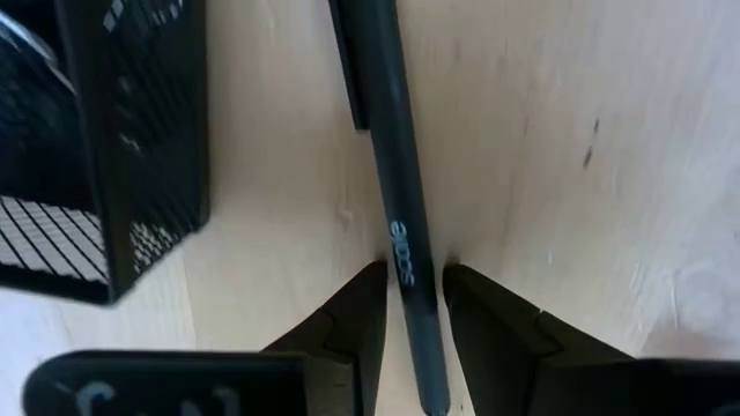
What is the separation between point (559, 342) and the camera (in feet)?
0.198

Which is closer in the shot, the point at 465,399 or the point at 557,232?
the point at 557,232

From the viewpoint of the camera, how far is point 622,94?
0.077 metres

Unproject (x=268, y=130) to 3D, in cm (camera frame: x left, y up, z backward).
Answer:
(2.5, 1.9, -8.8)

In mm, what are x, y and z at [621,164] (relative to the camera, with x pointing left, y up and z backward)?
(-55, 10, -82)

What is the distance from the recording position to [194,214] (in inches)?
3.68

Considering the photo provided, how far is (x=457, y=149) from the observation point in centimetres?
8.5

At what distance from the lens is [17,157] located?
0.097m

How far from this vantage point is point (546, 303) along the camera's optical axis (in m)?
0.098

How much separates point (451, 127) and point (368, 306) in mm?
43

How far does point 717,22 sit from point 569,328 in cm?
6.4

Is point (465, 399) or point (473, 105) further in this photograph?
point (465, 399)

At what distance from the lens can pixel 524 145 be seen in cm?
8.3

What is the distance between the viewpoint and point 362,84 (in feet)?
0.264

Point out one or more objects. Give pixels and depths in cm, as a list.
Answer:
- black pen [398,208]: 9.0 cm

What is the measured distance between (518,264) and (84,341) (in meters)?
0.138
